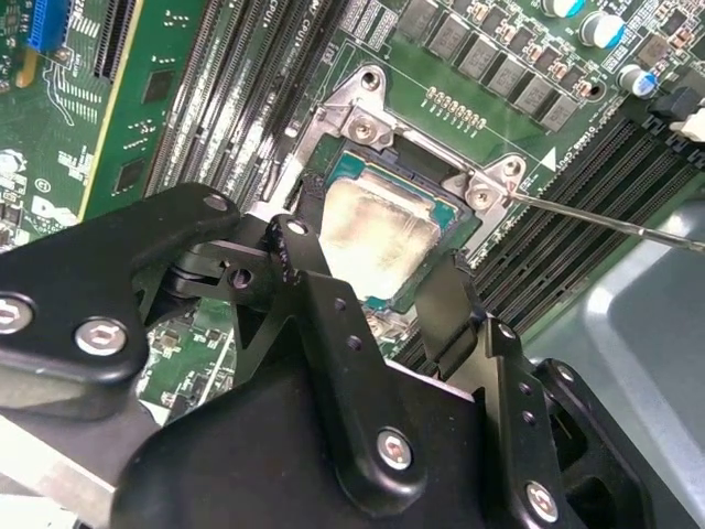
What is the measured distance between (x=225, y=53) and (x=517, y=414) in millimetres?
121

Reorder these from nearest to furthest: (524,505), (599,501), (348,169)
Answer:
(524,505) < (599,501) < (348,169)

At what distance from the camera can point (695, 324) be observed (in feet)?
0.458

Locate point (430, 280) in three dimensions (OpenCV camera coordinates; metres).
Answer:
(0.027, 0.006, 0.151)

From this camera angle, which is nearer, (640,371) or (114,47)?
(114,47)

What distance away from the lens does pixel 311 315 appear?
0.081 meters

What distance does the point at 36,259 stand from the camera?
0.213ft

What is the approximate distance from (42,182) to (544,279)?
0.189 metres

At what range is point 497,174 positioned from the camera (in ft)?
0.484

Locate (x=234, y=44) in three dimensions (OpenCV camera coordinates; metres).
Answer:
(-0.033, -0.063, 0.125)

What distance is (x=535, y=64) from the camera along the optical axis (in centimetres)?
12.7

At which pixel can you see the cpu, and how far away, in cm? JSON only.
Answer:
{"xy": [373, 230], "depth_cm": 15.1}

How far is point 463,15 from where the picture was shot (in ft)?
0.394

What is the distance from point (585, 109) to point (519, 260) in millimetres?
57

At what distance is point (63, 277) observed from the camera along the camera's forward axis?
65mm

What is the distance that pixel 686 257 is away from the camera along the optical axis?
0.152 m

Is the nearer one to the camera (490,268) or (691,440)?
(691,440)

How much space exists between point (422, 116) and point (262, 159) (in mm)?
54
